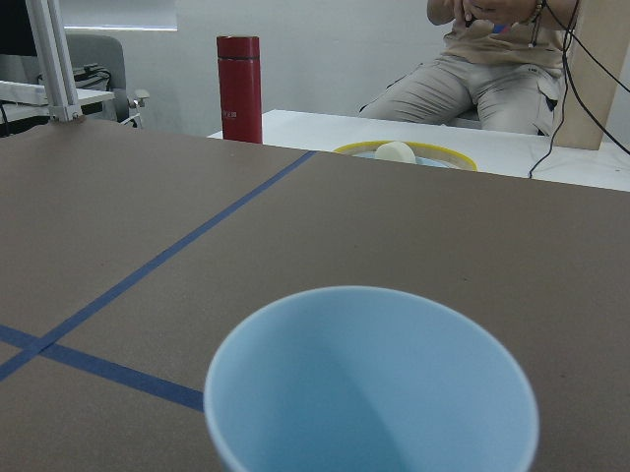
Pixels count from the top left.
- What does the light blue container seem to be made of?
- Probably plastic
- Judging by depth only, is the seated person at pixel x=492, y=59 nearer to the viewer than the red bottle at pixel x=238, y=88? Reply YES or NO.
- NO.
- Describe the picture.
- A light blue, round-rimmed container is close to the camera on a brown surface marked with blue lines, with other items and a person in light trousers behind it.
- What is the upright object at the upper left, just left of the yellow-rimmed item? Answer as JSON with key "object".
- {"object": "red bottle"}
